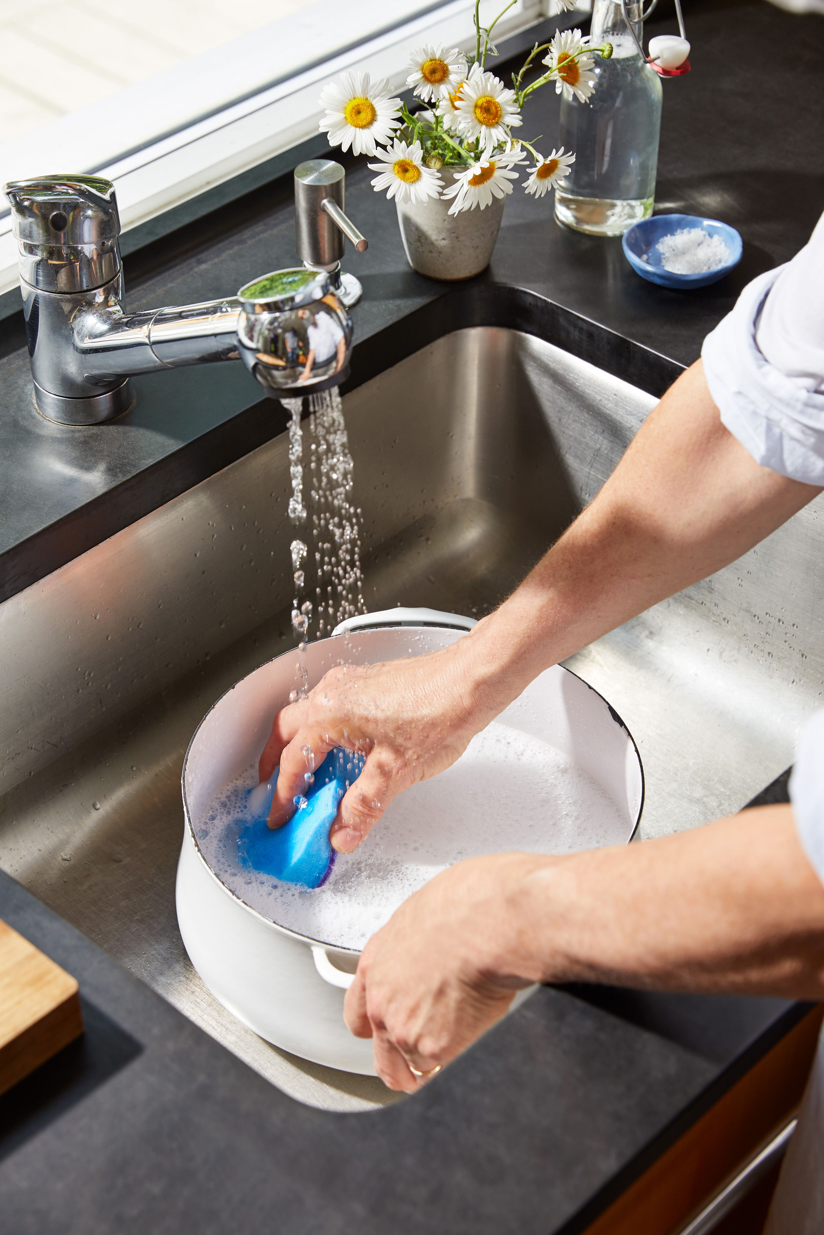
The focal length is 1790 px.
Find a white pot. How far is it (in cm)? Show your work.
Pixel: (284, 957)
Endpoints: (199, 972), (562, 668)
Span in the image = sqrt((562 - 199)**2 + (972 - 668)**2) = 473 px
Real span ~ 27.5 cm
Depth = focal length * real span / span in the image = 1790 * 27.5 / 473 = 104.1 cm
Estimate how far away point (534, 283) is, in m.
1.283
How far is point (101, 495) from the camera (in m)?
1.107
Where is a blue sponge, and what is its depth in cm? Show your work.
Pixel: (303, 828)
Endpoints: (264, 873), (353, 755)
Span in the image = sqrt((353 - 264)**2 + (873 - 755)**2) = 148 px
Real span ~ 9.1 cm
Depth = focal length * real span / span in the image = 1790 * 9.1 / 148 = 110.1 cm
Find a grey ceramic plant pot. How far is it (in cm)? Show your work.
Pixel: (448, 237)
Endpoints: (400, 235), (497, 238)
Span in the image = sqrt((497 - 400)**2 + (238 - 235)**2) = 97 px
Real span ~ 6.7 cm
Depth = focal length * real span / span in the image = 1790 * 6.7 / 97 = 123.6 cm
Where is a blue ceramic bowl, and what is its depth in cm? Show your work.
Pixel: (670, 225)
Endpoints: (624, 247), (740, 251)
Span in the image = sqrt((740 - 624)**2 + (251 - 247)**2) = 116 px
Real span ~ 8.5 cm
Depth = focal length * real span / span in the image = 1790 * 8.5 / 116 = 131.2 cm
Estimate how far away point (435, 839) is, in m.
1.125
